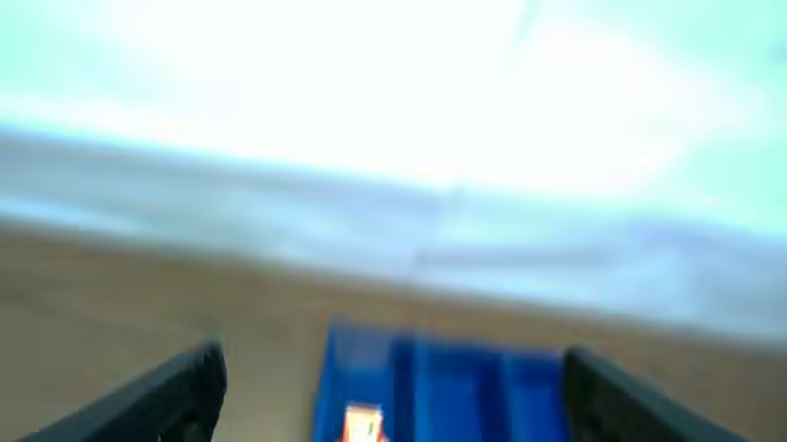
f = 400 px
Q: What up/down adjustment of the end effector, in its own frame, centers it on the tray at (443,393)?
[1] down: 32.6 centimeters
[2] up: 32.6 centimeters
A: 1
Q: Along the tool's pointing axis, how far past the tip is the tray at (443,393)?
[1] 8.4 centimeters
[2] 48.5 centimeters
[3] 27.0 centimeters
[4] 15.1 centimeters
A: 3
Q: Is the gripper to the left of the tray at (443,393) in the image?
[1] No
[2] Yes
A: 2
